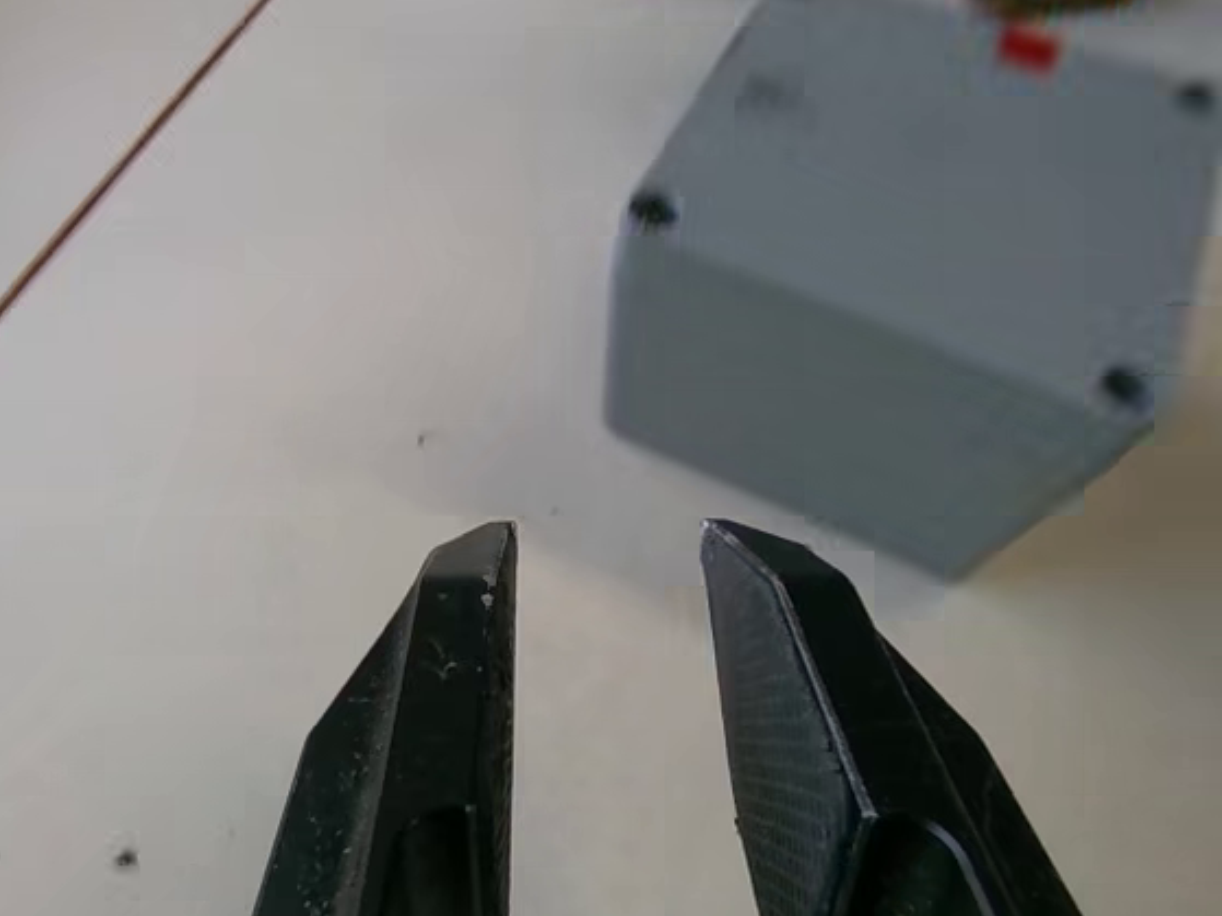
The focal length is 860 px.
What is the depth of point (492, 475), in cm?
16.5
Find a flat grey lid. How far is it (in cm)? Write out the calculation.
Location: (962, 162)
Endpoints: (709, 81), (1197, 268)
Size in the image = √((1197 − 709)² + (268 − 81)²) = 523 px
Actual size ≈ 7.7 cm
Distance from the camera = focal length × actual size ÷ size in the image = 860 × 7.7 ÷ 523 = 12.7 cm
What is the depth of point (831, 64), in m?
0.14
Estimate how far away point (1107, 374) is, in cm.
11.3
